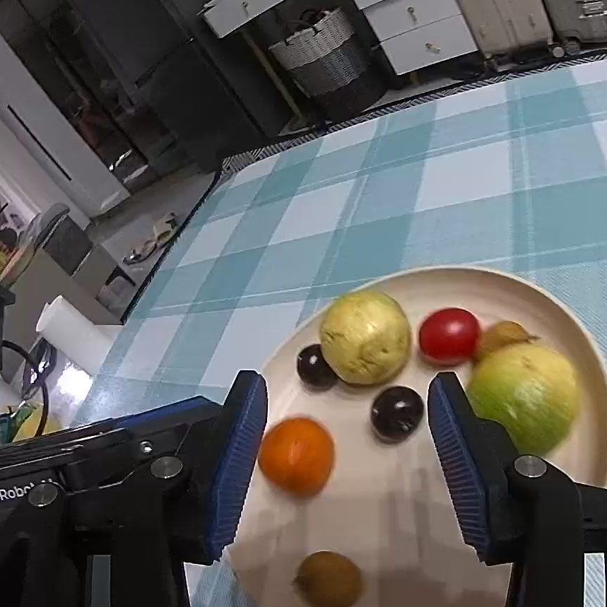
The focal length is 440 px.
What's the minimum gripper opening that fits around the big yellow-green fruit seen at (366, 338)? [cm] I'd say 4.6 centimeters.
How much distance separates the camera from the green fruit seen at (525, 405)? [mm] Close to 140 millimeters.
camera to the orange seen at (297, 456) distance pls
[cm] 18.8 centimeters, roughly.
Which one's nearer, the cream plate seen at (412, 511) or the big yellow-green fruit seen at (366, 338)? Should be the cream plate.
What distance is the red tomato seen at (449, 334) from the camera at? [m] Close to 0.204 meters.
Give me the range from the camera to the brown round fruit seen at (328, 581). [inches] Looks like 6.0 inches.
